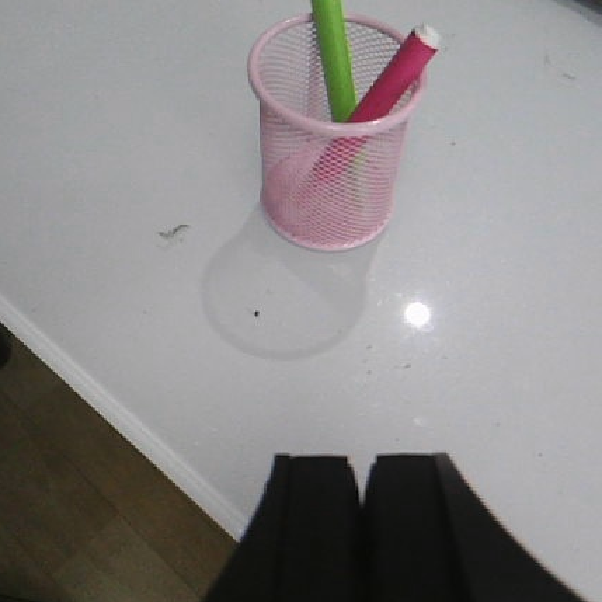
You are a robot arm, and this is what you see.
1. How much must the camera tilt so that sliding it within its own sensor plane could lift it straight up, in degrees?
57
